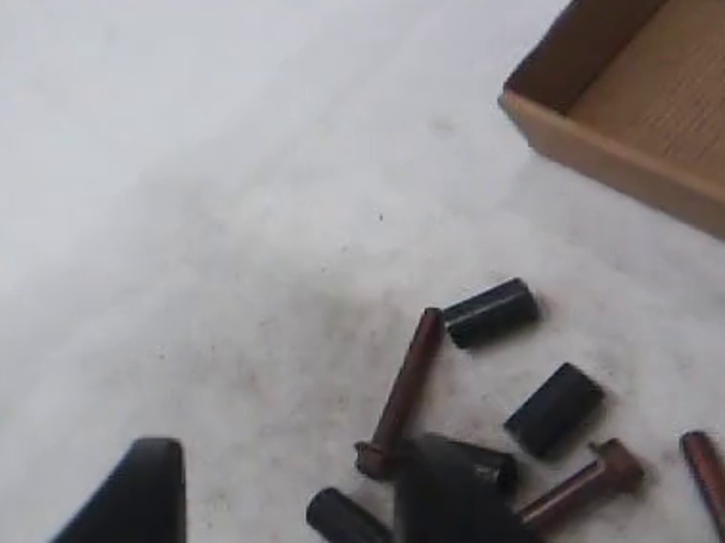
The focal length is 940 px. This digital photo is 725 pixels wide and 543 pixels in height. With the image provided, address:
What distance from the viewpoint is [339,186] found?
1.500 ft

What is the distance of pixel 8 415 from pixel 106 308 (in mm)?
74

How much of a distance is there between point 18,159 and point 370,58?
0.250m

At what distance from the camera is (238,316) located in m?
0.444

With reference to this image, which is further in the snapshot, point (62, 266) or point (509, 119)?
point (62, 266)

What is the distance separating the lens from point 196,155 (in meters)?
0.515

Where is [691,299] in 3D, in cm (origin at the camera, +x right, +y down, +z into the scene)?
(11.9, 1.0, 35.4)

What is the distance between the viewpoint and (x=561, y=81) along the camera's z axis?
0.410m

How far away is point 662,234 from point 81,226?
0.318 metres

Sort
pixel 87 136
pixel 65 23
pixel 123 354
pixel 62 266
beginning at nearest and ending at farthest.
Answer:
pixel 123 354 < pixel 62 266 < pixel 87 136 < pixel 65 23

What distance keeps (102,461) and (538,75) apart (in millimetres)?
263

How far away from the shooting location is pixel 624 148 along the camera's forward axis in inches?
13.79

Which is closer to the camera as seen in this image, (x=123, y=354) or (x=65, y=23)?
(x=123, y=354)

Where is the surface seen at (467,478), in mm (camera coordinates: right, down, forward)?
(11, 23, 105)

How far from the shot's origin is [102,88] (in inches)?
23.18

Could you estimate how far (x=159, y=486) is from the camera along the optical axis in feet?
0.327

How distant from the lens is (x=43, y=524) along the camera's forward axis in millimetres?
434

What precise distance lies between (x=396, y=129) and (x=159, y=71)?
7.41 inches

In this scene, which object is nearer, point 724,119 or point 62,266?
point 724,119

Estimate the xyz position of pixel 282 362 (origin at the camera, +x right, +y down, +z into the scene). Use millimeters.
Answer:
(-36, 41, 419)

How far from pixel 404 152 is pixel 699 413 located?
7.22 inches

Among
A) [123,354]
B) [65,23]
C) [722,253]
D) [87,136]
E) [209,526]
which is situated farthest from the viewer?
[65,23]

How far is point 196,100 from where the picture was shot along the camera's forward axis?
540 mm
